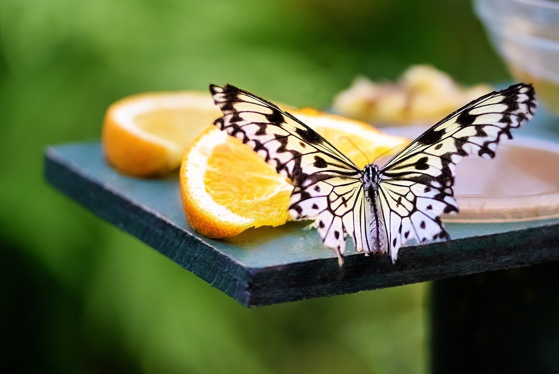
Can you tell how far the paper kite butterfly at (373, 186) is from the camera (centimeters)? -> about 31.3 cm
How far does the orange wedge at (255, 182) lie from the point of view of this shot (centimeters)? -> about 34.4 cm
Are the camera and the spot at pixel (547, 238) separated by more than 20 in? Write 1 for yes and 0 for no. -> 0
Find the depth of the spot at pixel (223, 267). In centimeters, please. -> about 30.8 cm
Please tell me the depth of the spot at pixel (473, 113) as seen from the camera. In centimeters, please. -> about 30.5 cm
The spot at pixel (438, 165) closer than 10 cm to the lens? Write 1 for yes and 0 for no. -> 0
